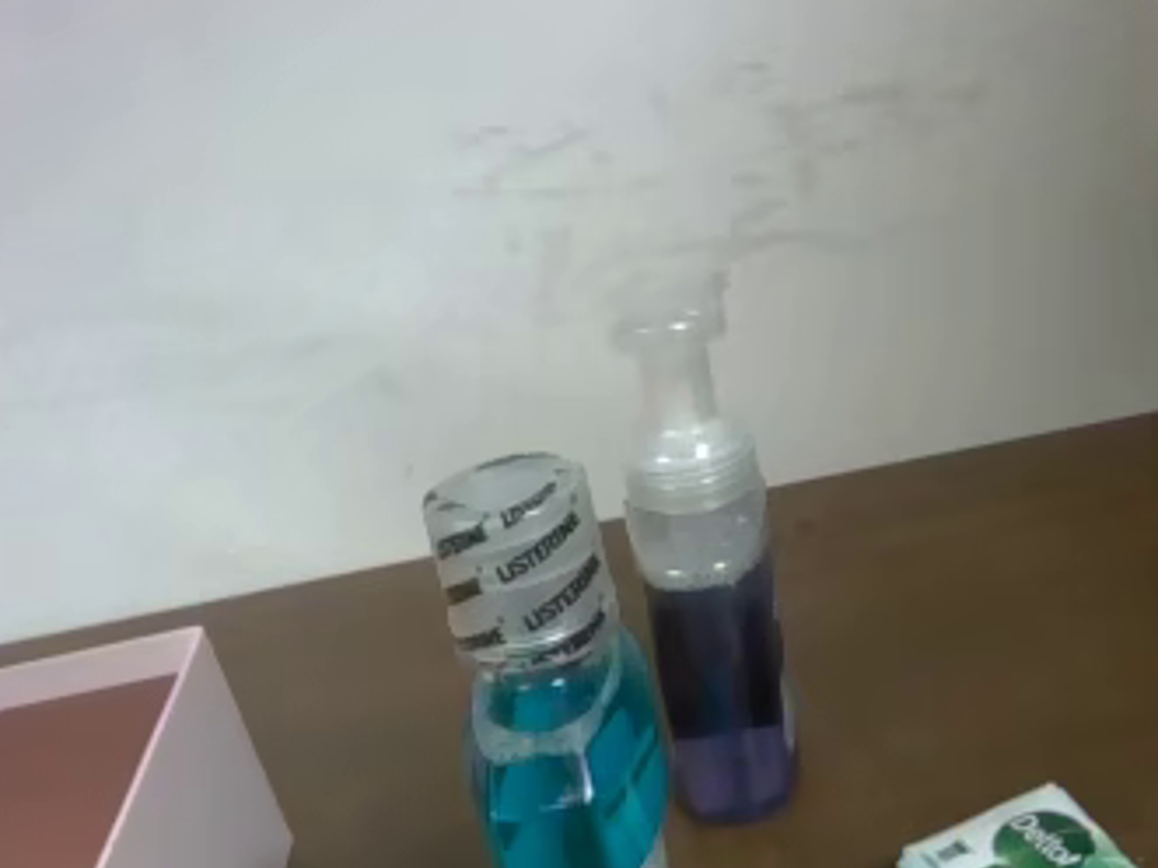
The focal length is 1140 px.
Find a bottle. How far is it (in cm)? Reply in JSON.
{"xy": [561, 740], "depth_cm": 21.2}
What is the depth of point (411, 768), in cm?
45.1
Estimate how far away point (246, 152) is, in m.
0.53
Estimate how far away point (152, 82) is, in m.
0.51
